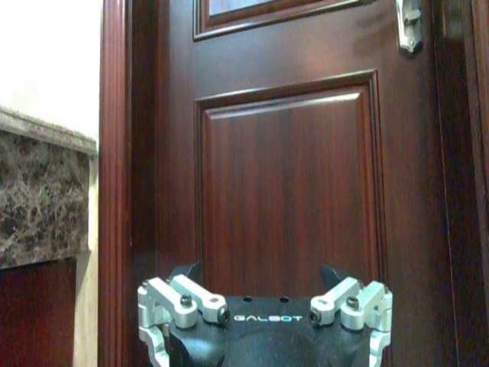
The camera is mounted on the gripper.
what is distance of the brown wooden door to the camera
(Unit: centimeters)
60.3

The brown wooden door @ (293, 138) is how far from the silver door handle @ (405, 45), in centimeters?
28.4

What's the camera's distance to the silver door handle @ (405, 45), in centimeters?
54.4

